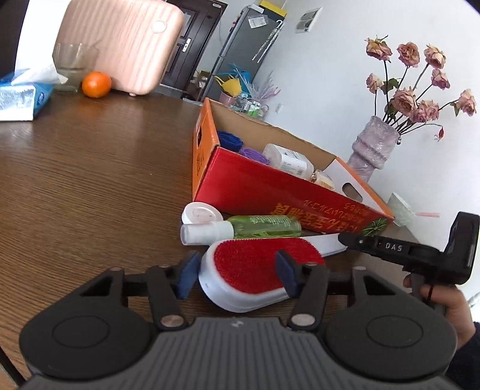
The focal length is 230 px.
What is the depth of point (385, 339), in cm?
4.3
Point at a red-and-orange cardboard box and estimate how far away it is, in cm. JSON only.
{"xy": [237, 184], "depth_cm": 22.0}
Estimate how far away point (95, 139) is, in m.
0.244
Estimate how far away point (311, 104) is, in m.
1.436
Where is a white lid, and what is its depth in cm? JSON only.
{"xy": [209, 233], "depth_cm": 17.4}
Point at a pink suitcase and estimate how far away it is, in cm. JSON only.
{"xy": [135, 35], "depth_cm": 34.1}
